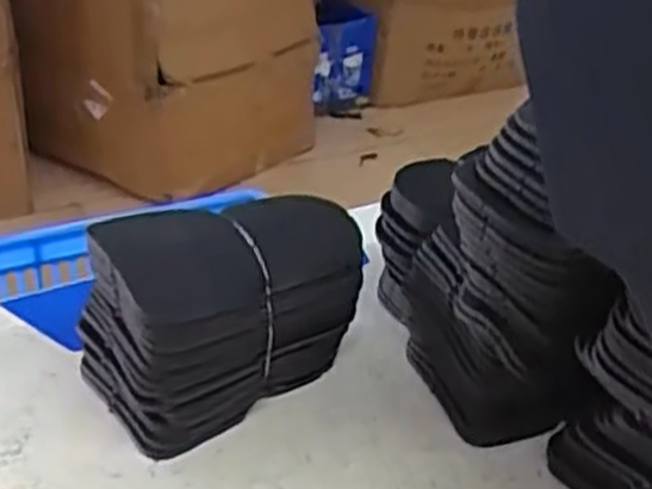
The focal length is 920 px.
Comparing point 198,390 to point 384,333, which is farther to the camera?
point 384,333

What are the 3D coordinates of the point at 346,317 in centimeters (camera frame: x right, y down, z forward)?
(1.2, 4.5, 56.2)

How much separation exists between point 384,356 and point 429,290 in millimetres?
91

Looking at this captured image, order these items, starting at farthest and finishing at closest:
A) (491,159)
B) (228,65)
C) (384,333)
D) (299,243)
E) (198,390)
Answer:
(228,65) > (384,333) > (299,243) > (198,390) > (491,159)

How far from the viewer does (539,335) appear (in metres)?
0.458

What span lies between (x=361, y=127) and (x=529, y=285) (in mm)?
2515

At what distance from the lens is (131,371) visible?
0.503 m

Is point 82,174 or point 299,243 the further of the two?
point 82,174

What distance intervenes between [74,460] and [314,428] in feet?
0.438

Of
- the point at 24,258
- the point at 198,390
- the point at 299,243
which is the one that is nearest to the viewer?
the point at 198,390

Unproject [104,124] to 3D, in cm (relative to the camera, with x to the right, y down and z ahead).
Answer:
(-53.9, -29.2, 226.4)

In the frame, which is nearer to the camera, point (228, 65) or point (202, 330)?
point (202, 330)

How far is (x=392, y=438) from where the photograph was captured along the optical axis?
1.766 ft

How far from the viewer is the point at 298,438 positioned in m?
0.527

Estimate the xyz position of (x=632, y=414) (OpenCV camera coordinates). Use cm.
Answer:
(14.1, 7.8, 42.2)

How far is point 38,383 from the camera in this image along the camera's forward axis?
0.557 metres

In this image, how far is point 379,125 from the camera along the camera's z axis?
2.927 meters

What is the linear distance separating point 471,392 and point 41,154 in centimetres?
212.9

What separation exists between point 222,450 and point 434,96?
2496mm

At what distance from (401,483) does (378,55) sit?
242.9 cm

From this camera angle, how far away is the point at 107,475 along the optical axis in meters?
0.501

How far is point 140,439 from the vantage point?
514 mm

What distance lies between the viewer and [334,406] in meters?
0.557
